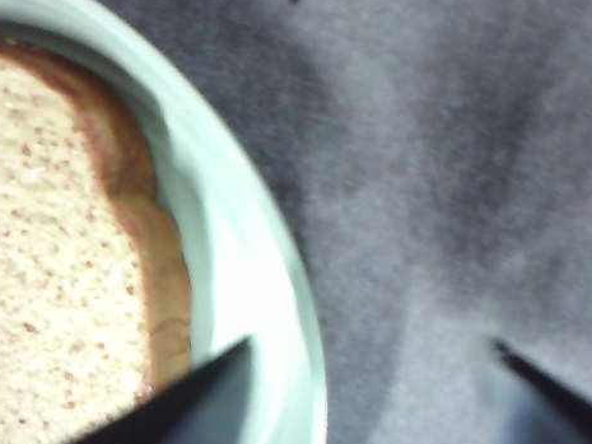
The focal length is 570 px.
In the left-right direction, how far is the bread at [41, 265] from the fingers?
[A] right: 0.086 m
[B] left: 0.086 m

[B] left: 0.086 m

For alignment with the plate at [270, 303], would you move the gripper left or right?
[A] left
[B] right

[A] left

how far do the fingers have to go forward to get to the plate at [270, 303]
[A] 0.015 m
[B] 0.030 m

[B] 0.030 m

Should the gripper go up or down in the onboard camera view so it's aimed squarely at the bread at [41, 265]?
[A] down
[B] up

[B] up

